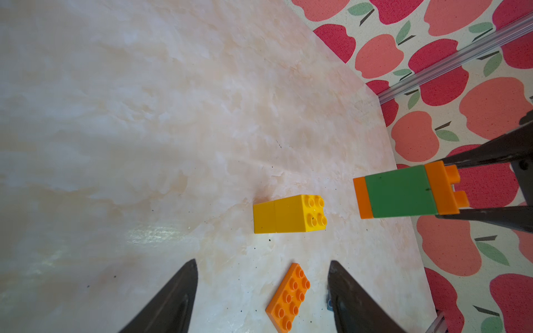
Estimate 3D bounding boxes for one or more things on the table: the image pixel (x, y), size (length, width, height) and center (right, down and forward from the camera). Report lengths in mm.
yellow toy block: [300, 213], [31, 31, 77], [19, 51, 206] mm

